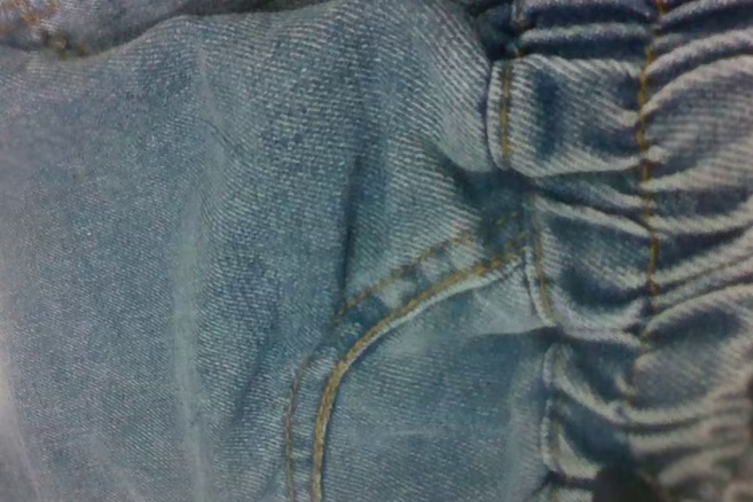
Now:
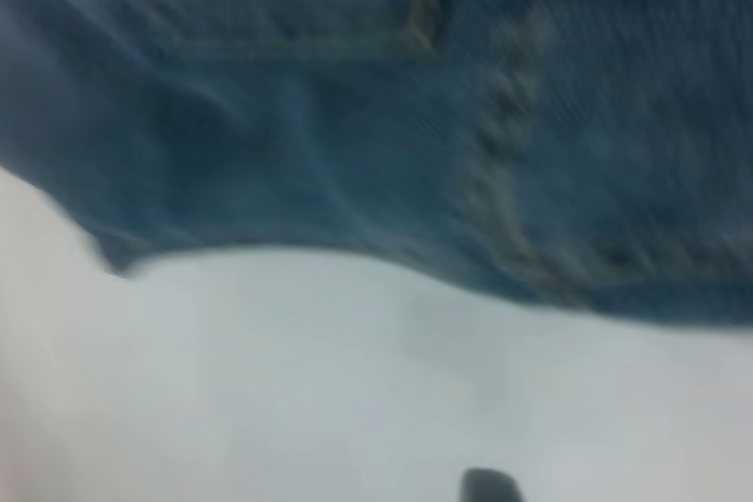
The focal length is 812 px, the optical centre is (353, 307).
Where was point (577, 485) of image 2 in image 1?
out of view
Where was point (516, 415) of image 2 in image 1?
out of view
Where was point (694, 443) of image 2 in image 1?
out of view
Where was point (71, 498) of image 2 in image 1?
out of view
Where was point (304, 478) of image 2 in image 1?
out of view
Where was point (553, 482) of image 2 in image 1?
out of view
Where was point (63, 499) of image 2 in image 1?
out of view
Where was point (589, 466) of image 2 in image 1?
out of view
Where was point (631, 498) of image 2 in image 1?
out of view
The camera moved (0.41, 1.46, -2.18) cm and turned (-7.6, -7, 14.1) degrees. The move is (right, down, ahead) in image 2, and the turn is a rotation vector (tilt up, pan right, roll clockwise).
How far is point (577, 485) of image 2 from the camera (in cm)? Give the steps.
Match in image 1: out of view, so can't triangulate
Depth ≈ 21.0 cm
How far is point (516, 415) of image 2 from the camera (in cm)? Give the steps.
Match in image 1: out of view, so can't triangulate
Depth ≈ 21.3 cm
